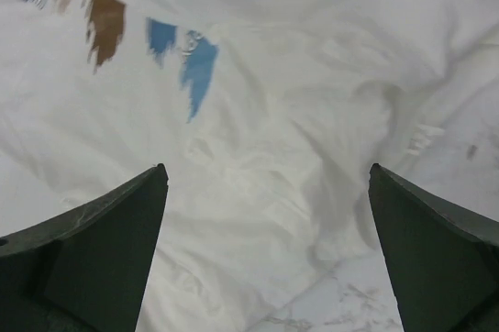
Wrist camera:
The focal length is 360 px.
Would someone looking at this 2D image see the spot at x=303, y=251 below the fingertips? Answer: yes
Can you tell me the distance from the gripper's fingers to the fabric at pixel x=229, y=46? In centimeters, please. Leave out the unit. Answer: 17
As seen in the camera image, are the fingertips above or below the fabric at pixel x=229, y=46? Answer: below
